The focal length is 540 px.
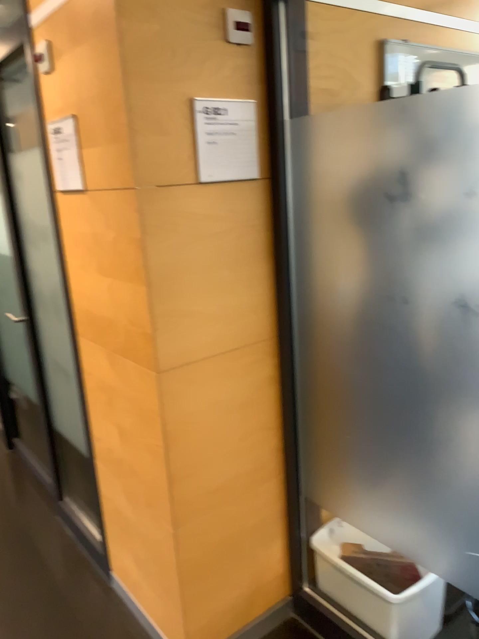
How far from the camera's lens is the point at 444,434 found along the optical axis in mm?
1332

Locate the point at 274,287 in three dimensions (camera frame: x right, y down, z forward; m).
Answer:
(0.11, -0.08, 1.67)

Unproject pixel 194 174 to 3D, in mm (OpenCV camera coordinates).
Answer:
(-119, -373, 1448)

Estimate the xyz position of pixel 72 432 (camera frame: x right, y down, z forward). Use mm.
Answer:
(-682, 490, 2197)

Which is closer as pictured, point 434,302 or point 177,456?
point 434,302

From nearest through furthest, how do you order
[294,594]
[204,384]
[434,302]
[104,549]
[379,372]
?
[434,302], [379,372], [204,384], [294,594], [104,549]

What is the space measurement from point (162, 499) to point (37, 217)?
134cm

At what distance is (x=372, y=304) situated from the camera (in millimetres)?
1456

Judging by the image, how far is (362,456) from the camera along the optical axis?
5.26 feet

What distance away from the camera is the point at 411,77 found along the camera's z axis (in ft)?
6.18

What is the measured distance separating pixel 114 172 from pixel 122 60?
11.8 inches

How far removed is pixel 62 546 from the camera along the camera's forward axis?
2.44 meters

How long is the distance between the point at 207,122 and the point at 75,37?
1.30 ft

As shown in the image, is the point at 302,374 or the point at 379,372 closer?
the point at 379,372

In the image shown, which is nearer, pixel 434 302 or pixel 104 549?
pixel 434 302

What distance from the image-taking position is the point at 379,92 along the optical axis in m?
1.76

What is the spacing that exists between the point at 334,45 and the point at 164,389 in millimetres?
1207

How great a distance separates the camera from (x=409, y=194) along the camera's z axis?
1282mm

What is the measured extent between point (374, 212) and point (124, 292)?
0.76m

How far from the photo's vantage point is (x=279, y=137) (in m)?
1.58

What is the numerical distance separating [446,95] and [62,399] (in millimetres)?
1775

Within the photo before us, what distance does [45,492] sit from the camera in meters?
2.92

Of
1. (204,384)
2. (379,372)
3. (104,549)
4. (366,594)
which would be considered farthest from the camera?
(104,549)
